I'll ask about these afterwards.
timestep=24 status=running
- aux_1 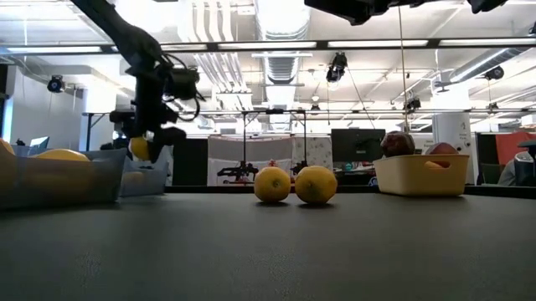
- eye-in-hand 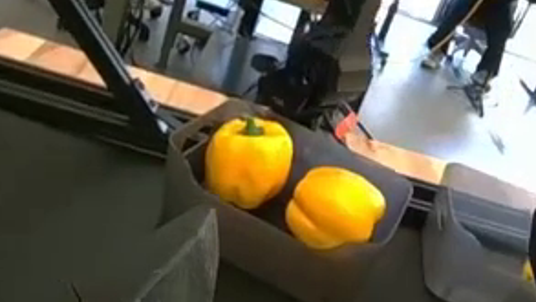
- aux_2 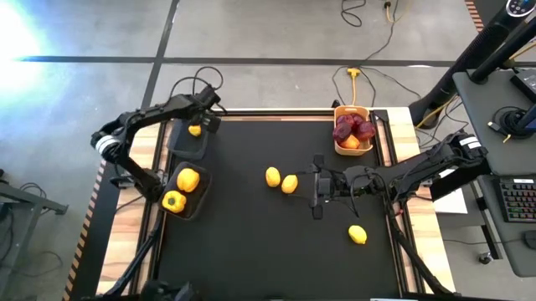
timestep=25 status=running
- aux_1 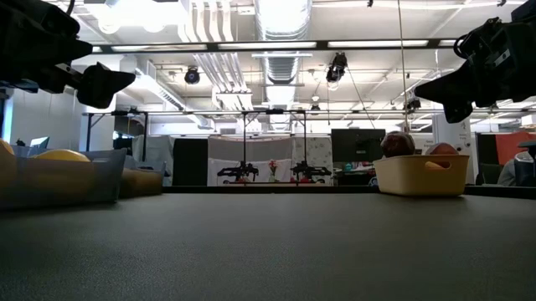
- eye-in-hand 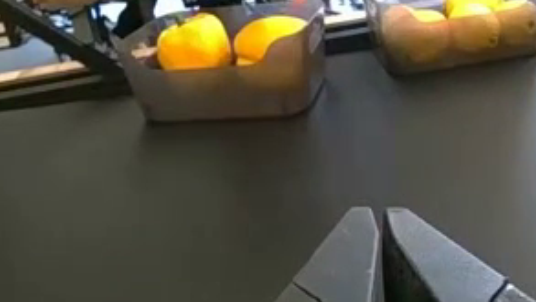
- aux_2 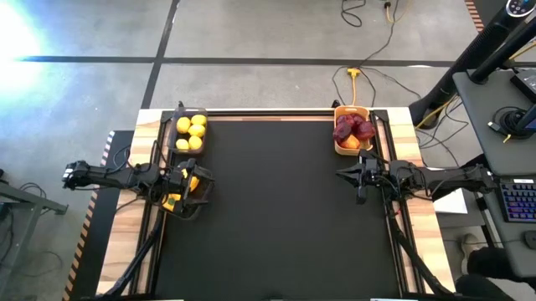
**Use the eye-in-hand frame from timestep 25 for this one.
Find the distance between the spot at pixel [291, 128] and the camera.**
around 1.9 ft

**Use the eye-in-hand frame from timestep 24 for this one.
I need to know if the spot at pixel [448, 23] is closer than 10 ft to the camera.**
no

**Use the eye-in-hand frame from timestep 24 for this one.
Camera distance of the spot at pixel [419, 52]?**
around 14.1 ft

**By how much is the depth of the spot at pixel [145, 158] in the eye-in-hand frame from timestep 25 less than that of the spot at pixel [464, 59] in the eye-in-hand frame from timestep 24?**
12.2 ft

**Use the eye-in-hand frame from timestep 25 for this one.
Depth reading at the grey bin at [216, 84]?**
around 1.9 ft

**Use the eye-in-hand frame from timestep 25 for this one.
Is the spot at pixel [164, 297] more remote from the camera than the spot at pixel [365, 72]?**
no

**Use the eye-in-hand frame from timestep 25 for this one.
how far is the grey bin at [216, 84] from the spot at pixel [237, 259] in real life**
around 0.7 ft

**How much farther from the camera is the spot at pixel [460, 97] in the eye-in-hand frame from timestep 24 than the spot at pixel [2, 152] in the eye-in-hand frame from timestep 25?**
10.5 ft

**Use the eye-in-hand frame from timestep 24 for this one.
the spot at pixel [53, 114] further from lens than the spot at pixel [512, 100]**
no

